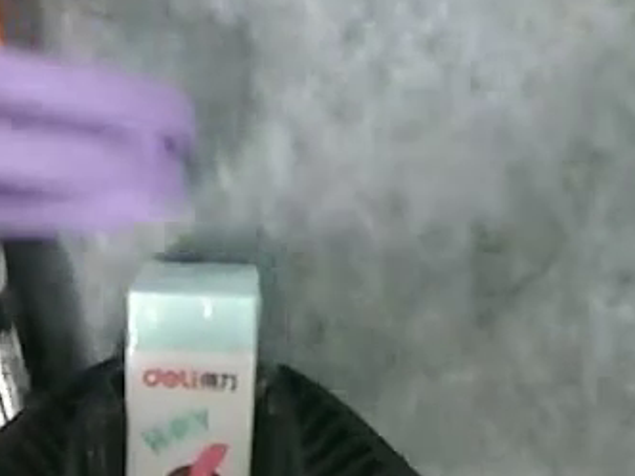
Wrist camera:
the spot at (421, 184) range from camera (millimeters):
121
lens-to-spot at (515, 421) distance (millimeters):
131
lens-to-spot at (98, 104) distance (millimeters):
96
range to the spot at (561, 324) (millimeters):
128
